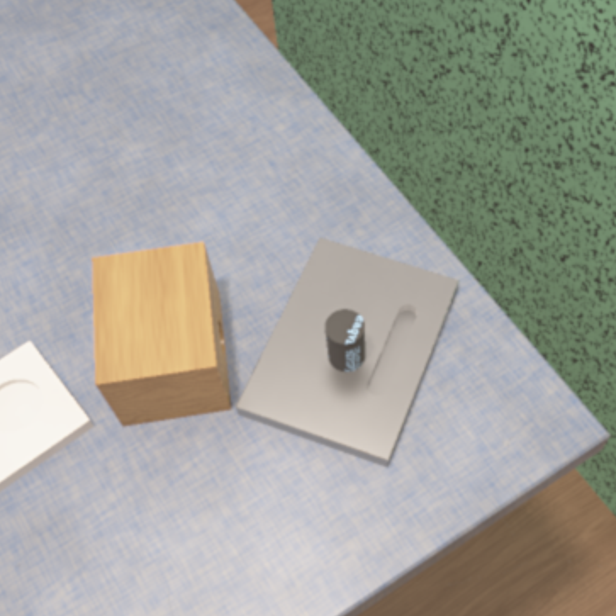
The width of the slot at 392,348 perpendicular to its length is 0.5 inches.
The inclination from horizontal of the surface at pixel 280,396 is 0 degrees.
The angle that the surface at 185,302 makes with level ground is 0 degrees.
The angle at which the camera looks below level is 58 degrees.
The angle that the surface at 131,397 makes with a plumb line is 0 degrees.
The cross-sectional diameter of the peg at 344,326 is 1.0 inches.
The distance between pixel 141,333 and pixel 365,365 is 6.0 inches.
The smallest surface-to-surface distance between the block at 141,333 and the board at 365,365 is 0.2 inches.
